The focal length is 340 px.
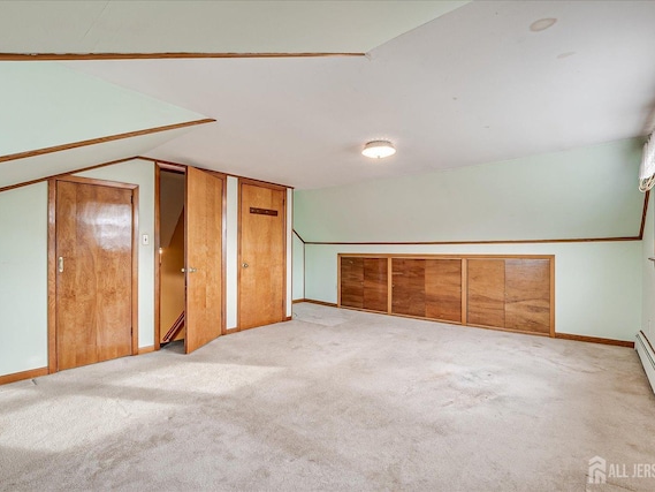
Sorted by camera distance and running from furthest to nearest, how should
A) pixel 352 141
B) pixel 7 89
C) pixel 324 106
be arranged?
pixel 352 141 > pixel 324 106 > pixel 7 89

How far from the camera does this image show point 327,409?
2.28 m

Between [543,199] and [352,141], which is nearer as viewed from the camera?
[352,141]

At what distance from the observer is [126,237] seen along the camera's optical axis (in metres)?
3.46

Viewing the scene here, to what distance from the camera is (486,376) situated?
280cm

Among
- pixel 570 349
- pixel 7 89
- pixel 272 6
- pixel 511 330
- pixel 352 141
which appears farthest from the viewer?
pixel 511 330

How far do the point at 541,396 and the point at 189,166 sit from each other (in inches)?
149

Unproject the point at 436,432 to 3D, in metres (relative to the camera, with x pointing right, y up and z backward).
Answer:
(0.65, -1.10, -1.97)

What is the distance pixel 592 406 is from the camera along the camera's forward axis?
7.31 ft

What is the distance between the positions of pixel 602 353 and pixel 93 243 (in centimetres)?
514

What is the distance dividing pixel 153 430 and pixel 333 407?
1.11 metres

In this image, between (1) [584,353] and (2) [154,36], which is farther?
(1) [584,353]

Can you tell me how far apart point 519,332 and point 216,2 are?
4.56m

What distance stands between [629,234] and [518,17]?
11.3 feet

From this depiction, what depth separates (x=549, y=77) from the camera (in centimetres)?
173

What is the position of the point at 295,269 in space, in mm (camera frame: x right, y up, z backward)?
(-612, -450, -6605)

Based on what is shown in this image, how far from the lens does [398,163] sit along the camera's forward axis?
3.51 meters

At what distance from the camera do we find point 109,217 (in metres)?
3.37

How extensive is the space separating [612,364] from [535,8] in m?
3.25

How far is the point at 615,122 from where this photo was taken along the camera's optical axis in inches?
92.1

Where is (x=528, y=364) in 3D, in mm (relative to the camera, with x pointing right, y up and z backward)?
(1881, -1104, -3055)

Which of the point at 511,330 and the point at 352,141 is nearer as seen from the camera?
the point at 352,141

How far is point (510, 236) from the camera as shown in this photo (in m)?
4.23
